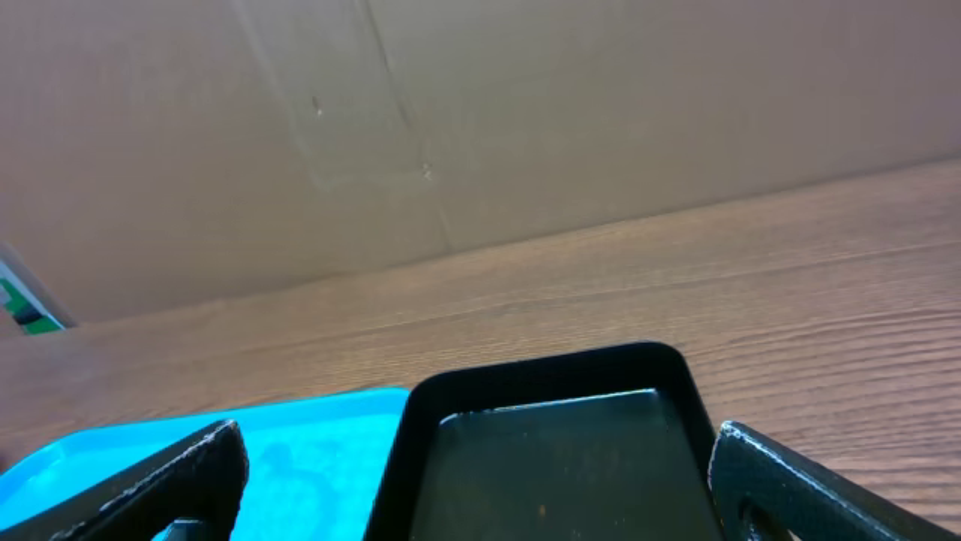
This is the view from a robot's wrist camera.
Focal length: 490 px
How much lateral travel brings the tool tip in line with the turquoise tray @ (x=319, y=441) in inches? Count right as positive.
-5.0
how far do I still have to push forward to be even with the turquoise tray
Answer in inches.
8.8
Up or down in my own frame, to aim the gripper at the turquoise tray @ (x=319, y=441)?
down
